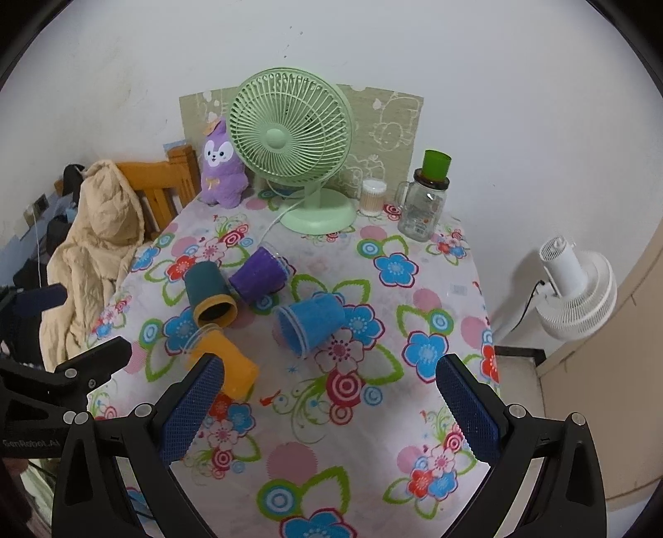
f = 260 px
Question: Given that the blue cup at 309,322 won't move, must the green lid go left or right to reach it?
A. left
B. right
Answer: A.

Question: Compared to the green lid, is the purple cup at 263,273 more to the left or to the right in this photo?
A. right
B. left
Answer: B.

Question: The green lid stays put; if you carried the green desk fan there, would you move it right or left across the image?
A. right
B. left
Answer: A.

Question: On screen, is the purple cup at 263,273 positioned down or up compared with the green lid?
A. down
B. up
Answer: A.

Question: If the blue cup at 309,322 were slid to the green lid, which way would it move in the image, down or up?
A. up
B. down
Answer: A.

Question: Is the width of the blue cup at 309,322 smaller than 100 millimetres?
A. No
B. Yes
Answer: B.

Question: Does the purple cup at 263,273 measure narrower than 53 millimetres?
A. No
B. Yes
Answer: A.

